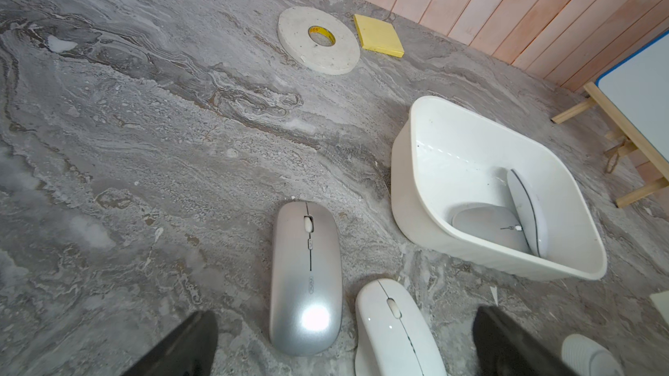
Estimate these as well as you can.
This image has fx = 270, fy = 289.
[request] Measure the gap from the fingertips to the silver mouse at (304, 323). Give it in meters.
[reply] Distance is 0.11 meters.
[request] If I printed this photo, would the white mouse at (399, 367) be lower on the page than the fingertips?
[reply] Yes.
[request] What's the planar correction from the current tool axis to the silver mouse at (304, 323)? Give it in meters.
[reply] Move the gripper 0.03 meters to the left and 0.09 meters down.
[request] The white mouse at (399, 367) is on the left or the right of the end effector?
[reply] Hmm, right.
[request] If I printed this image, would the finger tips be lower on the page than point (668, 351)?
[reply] No.
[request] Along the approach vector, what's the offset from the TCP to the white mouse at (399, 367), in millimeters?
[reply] Looks like 45 millimeters.
